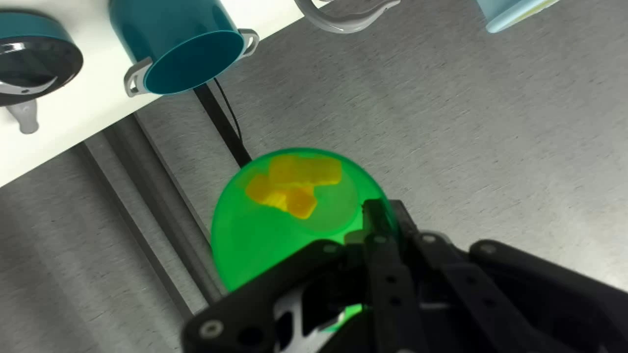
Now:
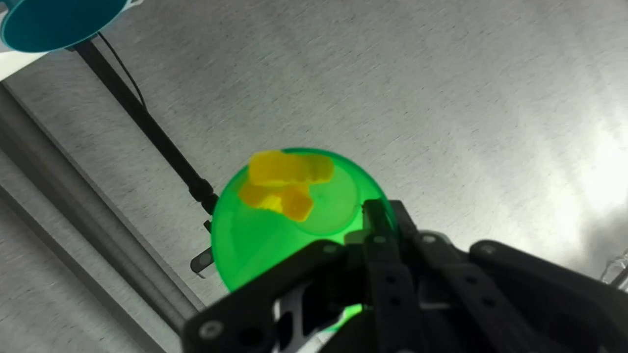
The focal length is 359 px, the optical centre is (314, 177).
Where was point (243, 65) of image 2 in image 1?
[331, 105]
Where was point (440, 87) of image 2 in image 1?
[538, 137]
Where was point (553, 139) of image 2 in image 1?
out of view
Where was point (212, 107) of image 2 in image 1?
[298, 142]
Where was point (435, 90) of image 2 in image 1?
[532, 140]
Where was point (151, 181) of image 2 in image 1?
hidden
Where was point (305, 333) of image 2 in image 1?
on the gripper
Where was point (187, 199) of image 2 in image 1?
hidden
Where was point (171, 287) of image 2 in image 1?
hidden
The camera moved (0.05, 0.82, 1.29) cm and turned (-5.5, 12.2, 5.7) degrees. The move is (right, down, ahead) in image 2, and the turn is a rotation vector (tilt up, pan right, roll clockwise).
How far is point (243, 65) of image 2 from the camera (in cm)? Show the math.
Same point in image 1: (331, 105)
Lens distortion: small
With the camera's turn undone = (331, 105) rotated by (5.5, -12.2, -5.7) degrees = (244, 69)
Shift in y = 69 - 65 = 4 px, too small to triangulate
Estimated depth ≈ 104.1 cm
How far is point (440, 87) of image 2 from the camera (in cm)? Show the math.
Same point in image 1: (538, 137)
Lens distortion: small
With the camera's turn undone = (538, 137) rotated by (5.5, -12.2, -5.7) degrees = (440, 90)
Shift in y = 90 - 87 = 3 px, too small to triangulate
Estimated depth ≈ 123.0 cm
